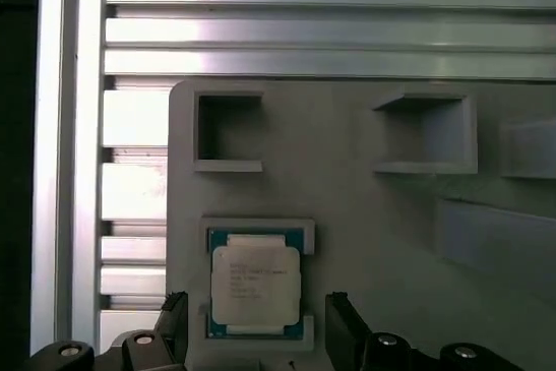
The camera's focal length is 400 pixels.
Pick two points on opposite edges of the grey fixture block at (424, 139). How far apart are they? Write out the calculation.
Physical size: about 3.6 cm
Edges: (424, 91), (424, 173)
Size in pixels = 173 - 91 = 82 px
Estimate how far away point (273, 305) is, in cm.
19.5
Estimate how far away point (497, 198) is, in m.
0.212
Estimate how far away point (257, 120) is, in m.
0.215
